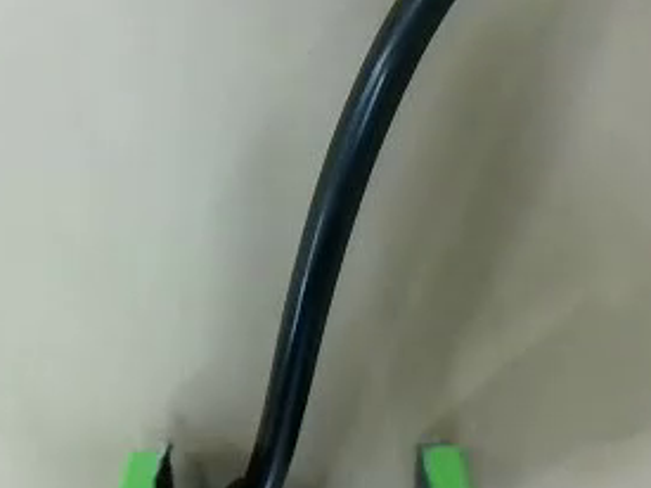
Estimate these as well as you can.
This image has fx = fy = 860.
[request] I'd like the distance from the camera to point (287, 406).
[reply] It's about 13.8 centimetres away.
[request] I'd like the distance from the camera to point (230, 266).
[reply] It's about 14.7 centimetres away.
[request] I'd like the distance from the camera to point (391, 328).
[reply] It's about 14.8 centimetres away.
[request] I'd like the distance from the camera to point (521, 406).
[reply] It's about 14.9 centimetres away.
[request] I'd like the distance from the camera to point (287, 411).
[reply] It's about 13.9 centimetres away.
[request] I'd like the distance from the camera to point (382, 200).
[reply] It's about 14.2 centimetres away.
